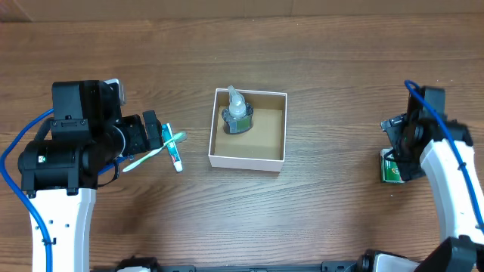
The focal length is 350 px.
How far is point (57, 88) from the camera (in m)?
0.445
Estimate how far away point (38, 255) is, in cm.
38.2
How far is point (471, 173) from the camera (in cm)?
49.5
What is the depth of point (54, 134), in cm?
45.3
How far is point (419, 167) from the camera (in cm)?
72.2
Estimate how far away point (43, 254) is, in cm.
38.0
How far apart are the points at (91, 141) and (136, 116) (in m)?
0.138
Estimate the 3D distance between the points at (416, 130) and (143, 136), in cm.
45.2
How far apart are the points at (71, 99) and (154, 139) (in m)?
0.171
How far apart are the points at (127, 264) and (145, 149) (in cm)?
26.0
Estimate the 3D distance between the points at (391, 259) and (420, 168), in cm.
22.1
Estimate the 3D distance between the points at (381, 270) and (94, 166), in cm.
54.1
